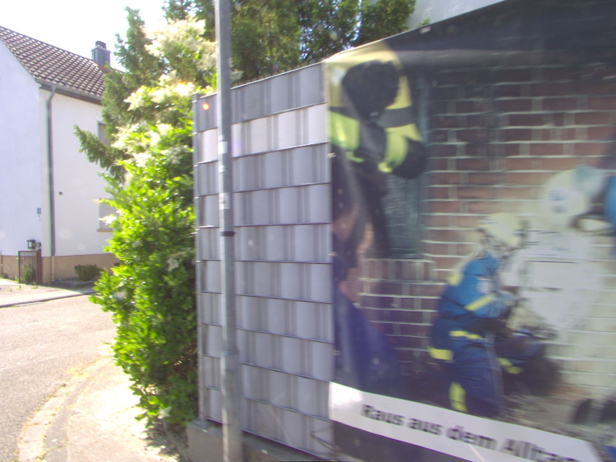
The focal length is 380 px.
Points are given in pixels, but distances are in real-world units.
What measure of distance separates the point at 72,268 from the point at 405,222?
14.7m

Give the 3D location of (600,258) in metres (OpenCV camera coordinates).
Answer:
(1.05, 0.10, 1.35)

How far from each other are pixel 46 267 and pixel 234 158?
1356cm

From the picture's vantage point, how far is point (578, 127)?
1361mm

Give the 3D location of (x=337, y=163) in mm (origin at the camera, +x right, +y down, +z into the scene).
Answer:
(149, -325, 1913)

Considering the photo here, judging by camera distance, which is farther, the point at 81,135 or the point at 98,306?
the point at 98,306

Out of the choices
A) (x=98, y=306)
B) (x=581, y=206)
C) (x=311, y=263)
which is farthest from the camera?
(x=98, y=306)

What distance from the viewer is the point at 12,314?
7942 mm

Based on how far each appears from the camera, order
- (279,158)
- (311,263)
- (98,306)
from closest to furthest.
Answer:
1. (311,263)
2. (279,158)
3. (98,306)

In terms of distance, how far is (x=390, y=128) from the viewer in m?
1.68

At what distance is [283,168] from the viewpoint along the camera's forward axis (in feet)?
6.93

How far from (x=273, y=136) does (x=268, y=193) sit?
309mm

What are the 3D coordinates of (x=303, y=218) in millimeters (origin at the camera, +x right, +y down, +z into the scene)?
(-24, -63, 2062)

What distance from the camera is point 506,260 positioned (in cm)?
147

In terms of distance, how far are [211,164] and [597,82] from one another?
195cm

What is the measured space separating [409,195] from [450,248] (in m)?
0.27

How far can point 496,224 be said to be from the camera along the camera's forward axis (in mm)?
1481

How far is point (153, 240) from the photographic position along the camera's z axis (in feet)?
9.36

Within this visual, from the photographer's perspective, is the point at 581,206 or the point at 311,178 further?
the point at 311,178

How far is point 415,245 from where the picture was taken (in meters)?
1.61

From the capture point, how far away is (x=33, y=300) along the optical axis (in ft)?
32.5

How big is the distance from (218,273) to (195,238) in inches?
23.0

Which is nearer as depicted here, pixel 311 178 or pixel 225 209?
pixel 311 178
